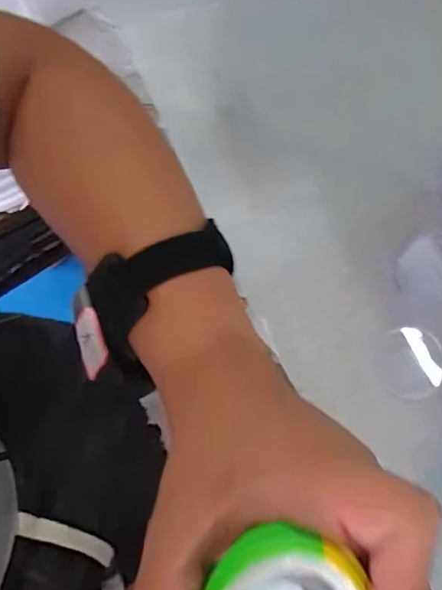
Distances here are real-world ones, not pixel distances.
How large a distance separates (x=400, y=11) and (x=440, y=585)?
404mm

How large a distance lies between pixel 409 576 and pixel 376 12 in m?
0.382

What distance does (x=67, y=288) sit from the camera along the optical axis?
3.639ft

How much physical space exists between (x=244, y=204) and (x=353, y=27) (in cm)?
18.9

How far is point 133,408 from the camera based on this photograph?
16.97 inches

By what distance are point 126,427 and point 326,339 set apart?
0.203 meters

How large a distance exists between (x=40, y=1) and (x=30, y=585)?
0.422 meters

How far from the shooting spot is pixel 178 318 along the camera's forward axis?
0.221 meters

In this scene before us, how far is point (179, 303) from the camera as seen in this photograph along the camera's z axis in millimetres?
224

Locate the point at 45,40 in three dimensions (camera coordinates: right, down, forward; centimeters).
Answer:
(-9.8, -14.8, 26.7)

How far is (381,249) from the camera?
1.000 feet

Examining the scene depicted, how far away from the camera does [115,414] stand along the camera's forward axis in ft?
1.415

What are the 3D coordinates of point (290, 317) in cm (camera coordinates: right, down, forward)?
(4.8, 1.2, 30.7)

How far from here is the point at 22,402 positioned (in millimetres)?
427

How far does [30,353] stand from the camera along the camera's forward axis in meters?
0.432

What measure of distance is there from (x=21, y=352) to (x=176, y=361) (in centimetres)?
26.0

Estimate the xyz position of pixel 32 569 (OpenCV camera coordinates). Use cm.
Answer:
(-12.6, 18.8, 40.2)

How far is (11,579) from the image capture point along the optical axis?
0.397m
